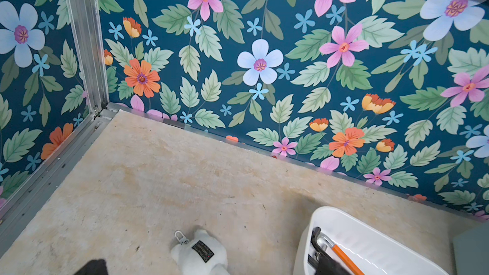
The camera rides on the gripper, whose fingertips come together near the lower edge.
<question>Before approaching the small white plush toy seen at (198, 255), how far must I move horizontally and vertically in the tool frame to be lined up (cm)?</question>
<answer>Move the gripper 2.6 centimetres to the left and 18.4 centimetres down.</answer>
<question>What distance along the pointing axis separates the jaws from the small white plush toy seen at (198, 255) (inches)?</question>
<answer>5.9 inches more.</answer>
